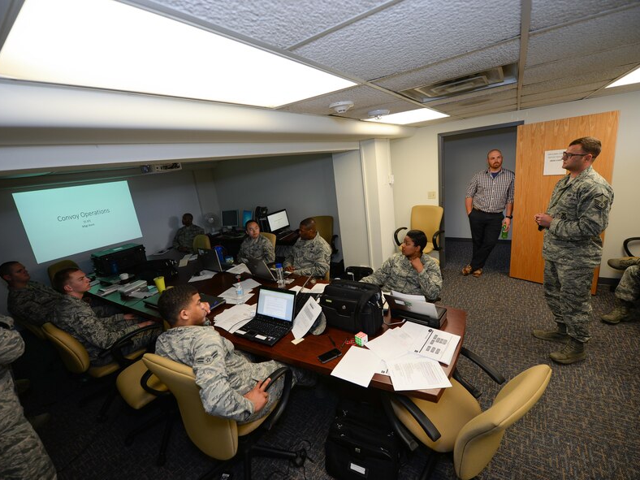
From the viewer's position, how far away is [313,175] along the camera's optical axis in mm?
4847

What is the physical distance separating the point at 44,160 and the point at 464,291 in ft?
14.0

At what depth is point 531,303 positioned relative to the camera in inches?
133

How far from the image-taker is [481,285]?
3.96m

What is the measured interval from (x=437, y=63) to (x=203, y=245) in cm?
419

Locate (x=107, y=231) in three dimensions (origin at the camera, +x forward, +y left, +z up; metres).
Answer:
(4.47, 3.45, 0.14)

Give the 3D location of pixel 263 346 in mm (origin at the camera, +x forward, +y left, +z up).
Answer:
(1847, 375, -700)

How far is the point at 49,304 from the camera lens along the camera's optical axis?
2.78 meters

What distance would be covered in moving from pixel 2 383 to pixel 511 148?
6455mm

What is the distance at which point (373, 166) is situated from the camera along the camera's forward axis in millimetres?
3919

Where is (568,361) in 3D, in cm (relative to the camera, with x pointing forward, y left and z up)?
(243, -208, -101)

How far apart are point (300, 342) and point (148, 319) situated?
1764 mm

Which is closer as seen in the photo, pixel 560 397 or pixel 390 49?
pixel 390 49

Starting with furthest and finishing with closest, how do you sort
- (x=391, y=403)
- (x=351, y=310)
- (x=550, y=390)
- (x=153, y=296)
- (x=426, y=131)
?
(x=426, y=131) → (x=153, y=296) → (x=550, y=390) → (x=351, y=310) → (x=391, y=403)

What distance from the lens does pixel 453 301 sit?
3.61m

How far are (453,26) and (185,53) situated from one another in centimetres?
90

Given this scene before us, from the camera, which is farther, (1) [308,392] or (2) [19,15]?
(1) [308,392]

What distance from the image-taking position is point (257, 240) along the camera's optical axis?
3785 mm

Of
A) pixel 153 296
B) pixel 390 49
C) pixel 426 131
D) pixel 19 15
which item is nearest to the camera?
pixel 19 15

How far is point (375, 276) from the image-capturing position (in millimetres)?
2684

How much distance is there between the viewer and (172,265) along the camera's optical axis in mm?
3308

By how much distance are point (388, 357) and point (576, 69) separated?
2081 mm

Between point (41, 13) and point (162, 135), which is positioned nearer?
point (41, 13)
